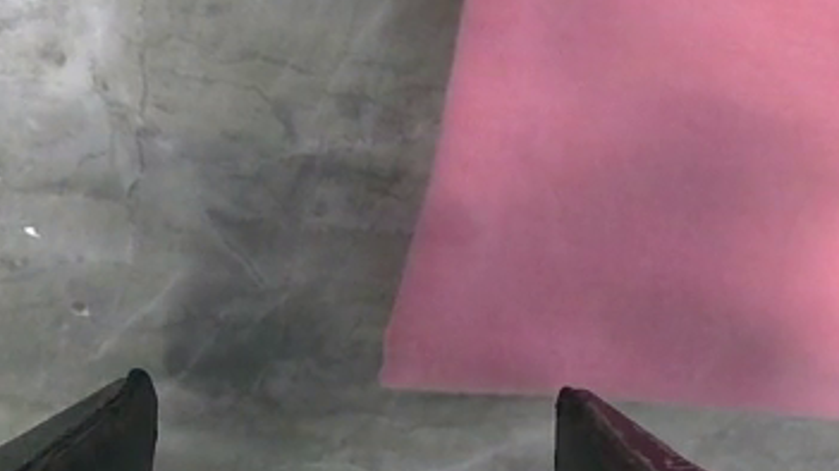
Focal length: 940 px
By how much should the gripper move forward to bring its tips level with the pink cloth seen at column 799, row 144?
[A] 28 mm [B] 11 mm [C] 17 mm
[A]
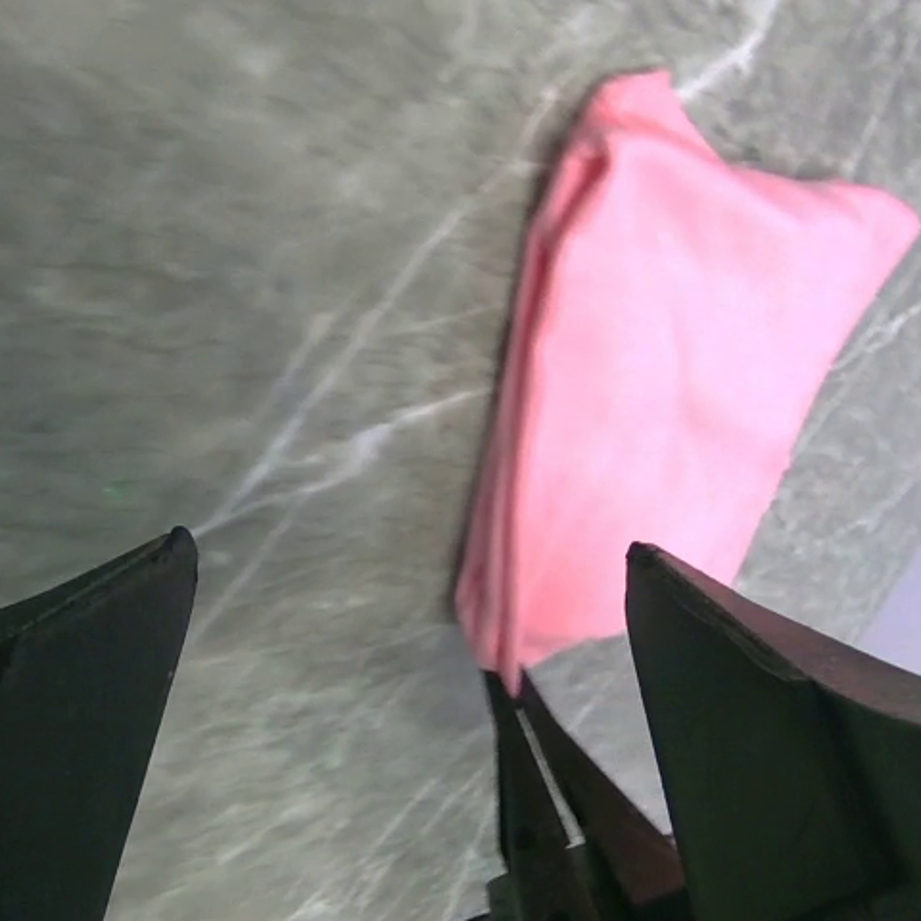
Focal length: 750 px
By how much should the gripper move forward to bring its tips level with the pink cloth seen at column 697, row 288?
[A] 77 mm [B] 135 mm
[B]
